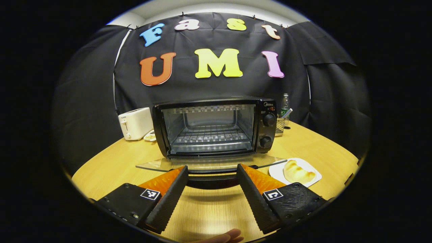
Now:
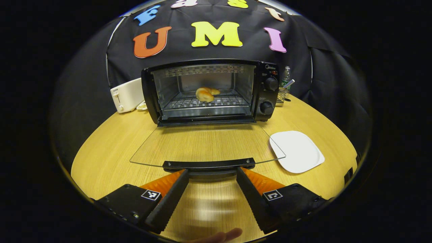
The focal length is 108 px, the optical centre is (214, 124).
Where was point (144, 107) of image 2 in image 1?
[151, 138]
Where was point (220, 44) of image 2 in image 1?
[221, 74]
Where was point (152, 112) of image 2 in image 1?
[161, 146]
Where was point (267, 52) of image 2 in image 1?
[266, 79]
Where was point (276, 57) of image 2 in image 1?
[274, 83]
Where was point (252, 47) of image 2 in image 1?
[251, 76]
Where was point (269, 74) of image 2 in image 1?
[267, 111]
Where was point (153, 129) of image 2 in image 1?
[161, 161]
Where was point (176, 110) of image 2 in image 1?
[183, 146]
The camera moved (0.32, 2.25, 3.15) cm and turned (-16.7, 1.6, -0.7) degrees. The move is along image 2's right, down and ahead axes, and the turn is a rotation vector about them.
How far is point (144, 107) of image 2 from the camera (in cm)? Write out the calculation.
Match in image 1: (151, 138)
Lens distortion: too large to triangulate
Estimated depth ≈ 38.6 cm
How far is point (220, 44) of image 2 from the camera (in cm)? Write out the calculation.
Match in image 1: (221, 74)
Lens distortion: too large to triangulate
Estimated depth ≈ 46.8 cm
